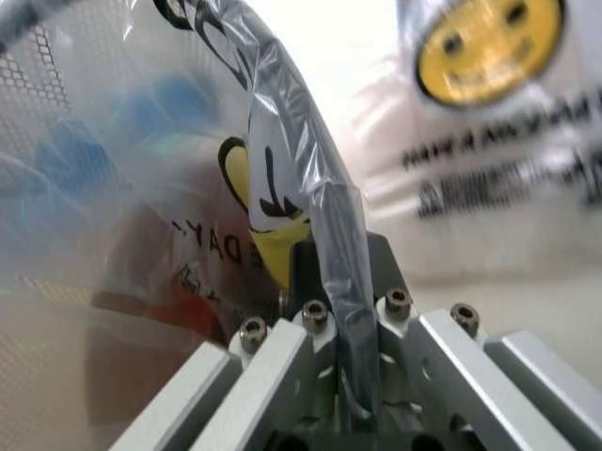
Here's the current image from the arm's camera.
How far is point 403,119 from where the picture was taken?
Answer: ~357mm
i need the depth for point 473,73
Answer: ~306mm
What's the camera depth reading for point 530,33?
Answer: ~272mm
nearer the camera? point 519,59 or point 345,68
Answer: point 519,59
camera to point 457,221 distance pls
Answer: ~354mm
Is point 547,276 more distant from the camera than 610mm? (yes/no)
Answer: no
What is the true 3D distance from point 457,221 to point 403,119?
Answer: ~110mm
